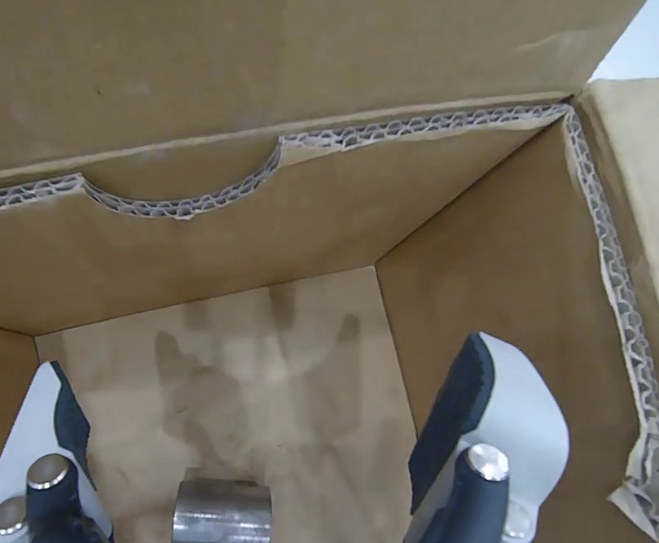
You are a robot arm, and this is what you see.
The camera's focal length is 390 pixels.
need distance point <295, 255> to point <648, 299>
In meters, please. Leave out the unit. 0.140
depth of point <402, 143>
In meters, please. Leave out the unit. 0.124
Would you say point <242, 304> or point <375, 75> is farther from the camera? point <242, 304>
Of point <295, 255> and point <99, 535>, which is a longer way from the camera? point <295, 255>
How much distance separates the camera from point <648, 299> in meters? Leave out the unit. 0.121
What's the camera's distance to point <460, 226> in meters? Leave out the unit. 0.185
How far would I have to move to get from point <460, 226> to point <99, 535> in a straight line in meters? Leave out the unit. 0.171
